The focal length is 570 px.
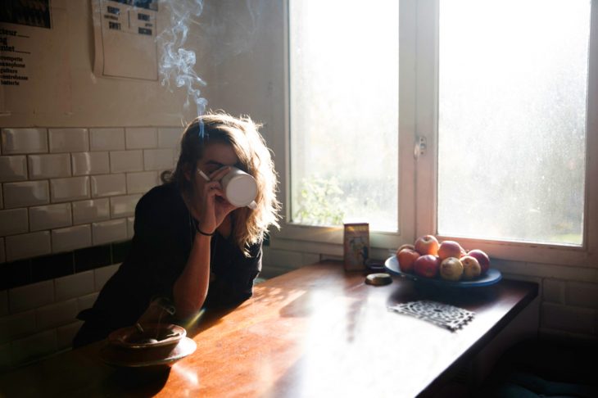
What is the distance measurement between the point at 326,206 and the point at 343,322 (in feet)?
3.27

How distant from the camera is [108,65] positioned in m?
2.28

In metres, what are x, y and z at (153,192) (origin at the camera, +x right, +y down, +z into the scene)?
(-0.49, -0.02, 1.90)

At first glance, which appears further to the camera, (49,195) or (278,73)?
(278,73)

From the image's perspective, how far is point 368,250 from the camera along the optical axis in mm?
2357

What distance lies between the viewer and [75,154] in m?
2.18

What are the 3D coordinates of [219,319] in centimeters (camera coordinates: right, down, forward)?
(-24, 37, 174)

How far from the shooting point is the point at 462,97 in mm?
2246

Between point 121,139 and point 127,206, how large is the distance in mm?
284

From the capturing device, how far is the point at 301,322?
1.70 meters

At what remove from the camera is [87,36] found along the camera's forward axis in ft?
7.22

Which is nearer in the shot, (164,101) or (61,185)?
(61,185)

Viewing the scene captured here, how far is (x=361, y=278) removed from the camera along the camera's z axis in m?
2.22

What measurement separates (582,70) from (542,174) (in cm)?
39

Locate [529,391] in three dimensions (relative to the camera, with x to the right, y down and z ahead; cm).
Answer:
(72, 60, 178)

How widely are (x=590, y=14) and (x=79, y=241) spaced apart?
2.04 m

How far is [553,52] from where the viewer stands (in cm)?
205

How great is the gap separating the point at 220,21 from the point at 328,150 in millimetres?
835

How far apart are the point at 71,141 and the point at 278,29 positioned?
1.08m

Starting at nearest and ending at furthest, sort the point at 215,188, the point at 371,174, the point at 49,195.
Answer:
1. the point at 215,188
2. the point at 49,195
3. the point at 371,174

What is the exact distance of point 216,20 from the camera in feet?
9.06

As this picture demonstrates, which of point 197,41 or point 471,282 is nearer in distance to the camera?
point 471,282

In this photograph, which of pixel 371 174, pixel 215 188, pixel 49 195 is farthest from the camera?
pixel 371 174
